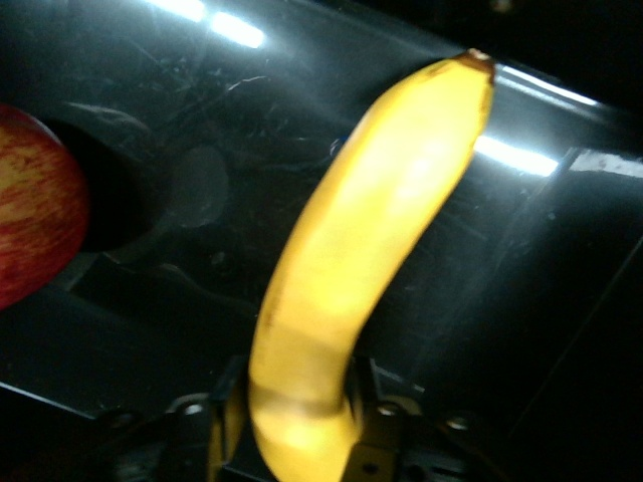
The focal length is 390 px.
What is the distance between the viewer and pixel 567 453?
0.574 feet

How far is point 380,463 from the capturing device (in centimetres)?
8.7

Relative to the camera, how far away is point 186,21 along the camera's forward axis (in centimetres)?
13.7

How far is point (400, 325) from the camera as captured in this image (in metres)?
0.165

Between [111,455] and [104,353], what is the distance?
0.099 meters

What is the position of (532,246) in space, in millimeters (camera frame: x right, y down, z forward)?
(80, 0, 150)

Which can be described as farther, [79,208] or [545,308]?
[545,308]

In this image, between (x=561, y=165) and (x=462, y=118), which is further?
(x=561, y=165)

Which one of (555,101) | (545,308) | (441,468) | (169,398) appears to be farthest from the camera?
(169,398)

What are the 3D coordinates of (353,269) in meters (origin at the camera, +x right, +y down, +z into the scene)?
(0.009, 0.007, 0.117)

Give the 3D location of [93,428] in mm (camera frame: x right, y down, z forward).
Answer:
(-63, 50, 106)

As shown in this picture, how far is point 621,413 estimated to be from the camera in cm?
16.6

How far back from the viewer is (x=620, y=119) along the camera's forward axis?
0.134 m

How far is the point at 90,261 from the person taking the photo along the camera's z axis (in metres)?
0.169

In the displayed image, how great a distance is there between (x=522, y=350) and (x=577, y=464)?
6.5cm

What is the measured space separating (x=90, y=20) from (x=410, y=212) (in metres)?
0.135

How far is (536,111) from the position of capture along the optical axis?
0.135m

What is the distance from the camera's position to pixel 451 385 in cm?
17.1

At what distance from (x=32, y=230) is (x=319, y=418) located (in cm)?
11.0

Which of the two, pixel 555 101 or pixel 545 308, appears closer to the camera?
pixel 555 101

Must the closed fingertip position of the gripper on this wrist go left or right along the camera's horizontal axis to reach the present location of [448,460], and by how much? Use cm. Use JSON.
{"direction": "right", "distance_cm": 4.3}

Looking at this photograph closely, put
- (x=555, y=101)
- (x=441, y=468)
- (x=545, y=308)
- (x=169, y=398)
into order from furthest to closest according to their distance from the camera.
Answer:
1. (x=169, y=398)
2. (x=545, y=308)
3. (x=555, y=101)
4. (x=441, y=468)

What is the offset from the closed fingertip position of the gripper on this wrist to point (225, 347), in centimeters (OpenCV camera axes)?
(-3.5, -1.6, 1.2)

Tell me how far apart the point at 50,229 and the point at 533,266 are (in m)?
0.172

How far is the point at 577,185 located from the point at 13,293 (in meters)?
0.194

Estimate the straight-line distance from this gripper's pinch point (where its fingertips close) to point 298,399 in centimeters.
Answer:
3.3

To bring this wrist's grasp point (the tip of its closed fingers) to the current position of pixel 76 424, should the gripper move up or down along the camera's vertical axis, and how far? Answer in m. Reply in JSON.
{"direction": "down", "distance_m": 0.030}
